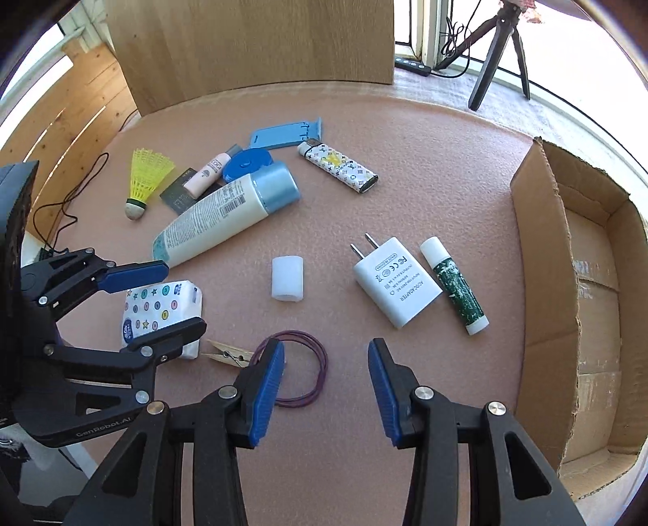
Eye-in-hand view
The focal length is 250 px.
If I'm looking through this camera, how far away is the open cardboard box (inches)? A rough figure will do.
~5 in
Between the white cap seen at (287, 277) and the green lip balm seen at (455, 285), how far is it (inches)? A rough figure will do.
~4 in
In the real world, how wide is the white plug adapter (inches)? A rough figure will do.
~2 in
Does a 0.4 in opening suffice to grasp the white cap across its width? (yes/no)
No
